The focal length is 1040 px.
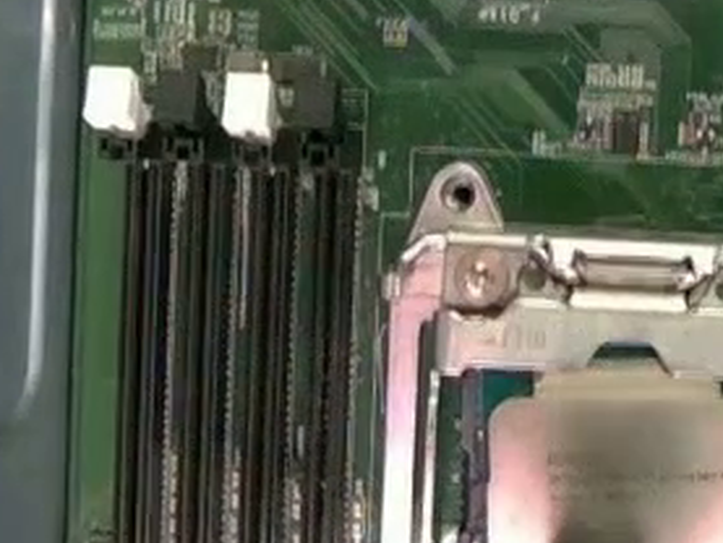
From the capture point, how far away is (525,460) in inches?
6.25

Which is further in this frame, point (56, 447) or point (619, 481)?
point (56, 447)

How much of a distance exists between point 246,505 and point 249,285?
3.6 cm

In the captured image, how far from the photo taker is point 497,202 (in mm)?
163

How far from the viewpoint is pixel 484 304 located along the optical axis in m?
0.16

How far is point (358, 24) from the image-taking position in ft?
0.54

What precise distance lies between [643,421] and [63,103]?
0.341 feet

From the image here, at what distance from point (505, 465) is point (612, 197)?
0.146 ft

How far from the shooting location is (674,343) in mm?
153

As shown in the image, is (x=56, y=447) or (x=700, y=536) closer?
(x=700, y=536)

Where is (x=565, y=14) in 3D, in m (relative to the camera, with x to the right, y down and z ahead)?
(0.032, -0.040, 0.158)

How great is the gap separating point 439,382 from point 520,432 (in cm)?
1.5

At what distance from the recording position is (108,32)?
17.5 cm

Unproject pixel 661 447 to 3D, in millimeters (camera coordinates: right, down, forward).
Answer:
(45, 27, 154)

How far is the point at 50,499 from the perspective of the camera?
0.18 m

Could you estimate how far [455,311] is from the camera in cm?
16.1

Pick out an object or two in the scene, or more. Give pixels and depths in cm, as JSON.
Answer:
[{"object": "cpu", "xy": [638, 445], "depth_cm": 15.5}, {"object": "silver cover", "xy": [408, 484], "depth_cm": 16.9}]
